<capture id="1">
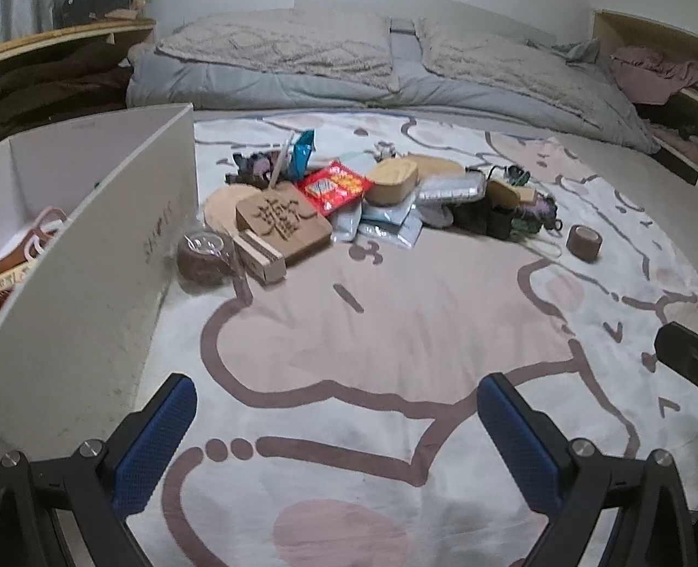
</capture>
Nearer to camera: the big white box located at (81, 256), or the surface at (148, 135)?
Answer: big white box located at (81, 256)
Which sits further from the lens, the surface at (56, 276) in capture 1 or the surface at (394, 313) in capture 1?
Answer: surface at (394, 313) in capture 1
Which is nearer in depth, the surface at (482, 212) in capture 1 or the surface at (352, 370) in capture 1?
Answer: surface at (352, 370) in capture 1
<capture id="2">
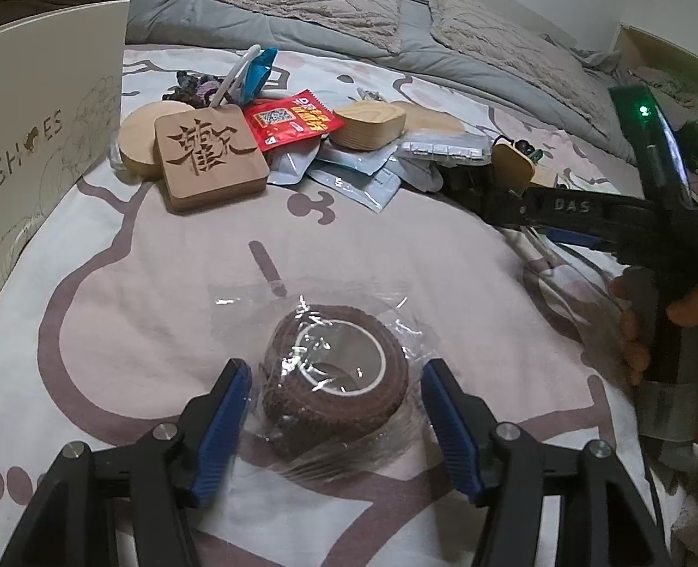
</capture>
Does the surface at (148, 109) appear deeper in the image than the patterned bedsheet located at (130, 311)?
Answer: Yep
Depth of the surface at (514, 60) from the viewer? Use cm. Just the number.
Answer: 72.3
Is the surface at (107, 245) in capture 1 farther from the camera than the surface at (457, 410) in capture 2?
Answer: Yep
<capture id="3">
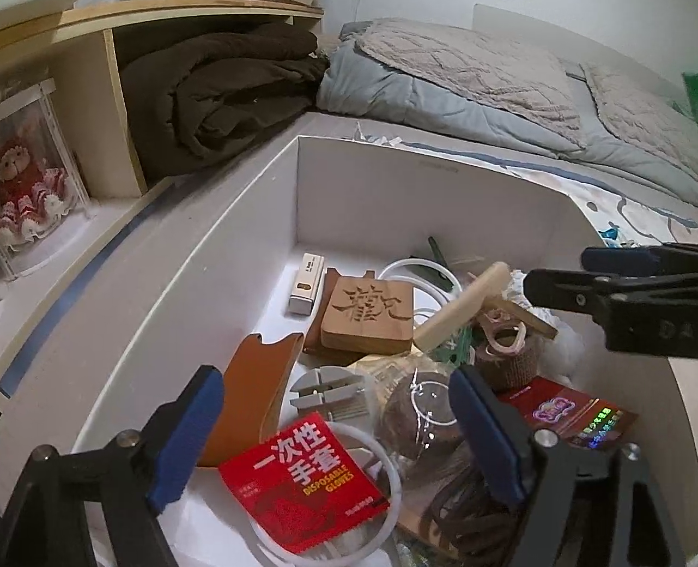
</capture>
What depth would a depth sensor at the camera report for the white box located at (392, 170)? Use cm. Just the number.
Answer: 27.9
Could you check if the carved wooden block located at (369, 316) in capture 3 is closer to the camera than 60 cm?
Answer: Yep
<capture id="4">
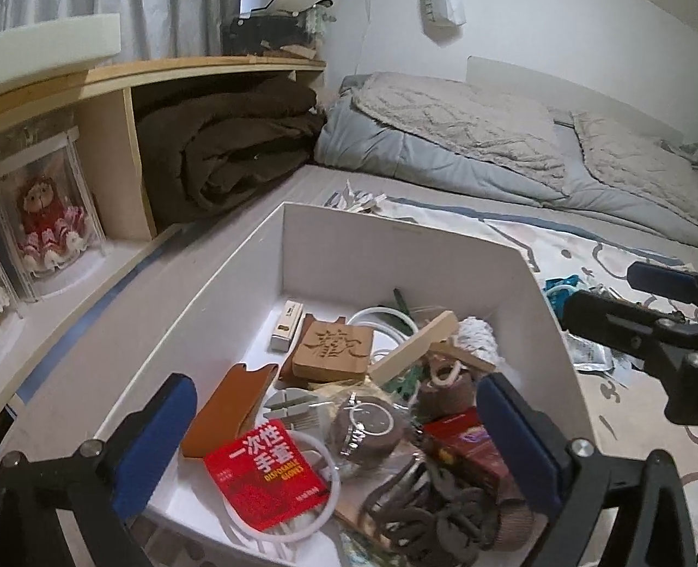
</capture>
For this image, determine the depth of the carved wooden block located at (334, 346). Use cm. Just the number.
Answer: 29.7
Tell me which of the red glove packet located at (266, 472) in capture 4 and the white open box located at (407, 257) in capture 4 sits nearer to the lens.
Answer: red glove packet
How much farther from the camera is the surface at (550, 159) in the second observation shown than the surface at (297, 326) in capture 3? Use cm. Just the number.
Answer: 19.9
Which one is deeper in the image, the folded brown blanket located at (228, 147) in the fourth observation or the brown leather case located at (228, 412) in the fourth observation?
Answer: folded brown blanket
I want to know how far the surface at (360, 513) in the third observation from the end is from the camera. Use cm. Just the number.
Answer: 8.5
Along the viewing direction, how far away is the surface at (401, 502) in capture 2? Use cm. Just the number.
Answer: 8.9
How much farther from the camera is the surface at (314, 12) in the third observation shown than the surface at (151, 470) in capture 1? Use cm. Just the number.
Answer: 80.2
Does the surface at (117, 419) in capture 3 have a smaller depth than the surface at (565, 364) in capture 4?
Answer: Yep
